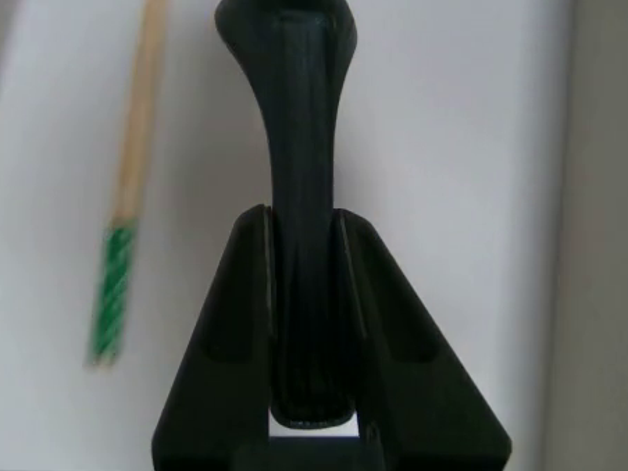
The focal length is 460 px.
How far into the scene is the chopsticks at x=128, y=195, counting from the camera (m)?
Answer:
0.236 m
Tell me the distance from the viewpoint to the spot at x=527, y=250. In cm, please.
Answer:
26.0 cm
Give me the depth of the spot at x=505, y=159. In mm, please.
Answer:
261 mm
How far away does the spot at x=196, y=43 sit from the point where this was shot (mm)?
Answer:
238 mm
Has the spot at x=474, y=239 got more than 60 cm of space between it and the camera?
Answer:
no
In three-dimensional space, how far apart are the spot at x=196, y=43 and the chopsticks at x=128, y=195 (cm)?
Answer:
8.9 cm
